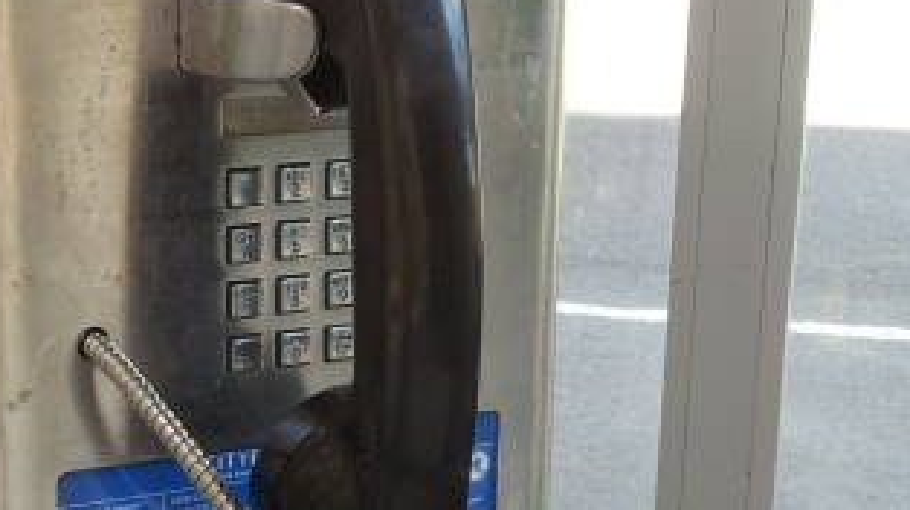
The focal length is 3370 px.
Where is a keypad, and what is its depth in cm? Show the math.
Position in the image: (288, 247)
Edges: (285, 369), (291, 160)
Apparent size = √((291 − 285)² + (369 − 160)²) = 209 px
True size ≈ 6.3 cm
Depth = focal length × true size / apparent size = 3370 × 6.3 / 209 = 101.6 cm
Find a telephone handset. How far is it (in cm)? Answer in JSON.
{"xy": [407, 218], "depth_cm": 96.4}
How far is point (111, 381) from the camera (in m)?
0.991
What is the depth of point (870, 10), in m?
1.192
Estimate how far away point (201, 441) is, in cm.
101.2
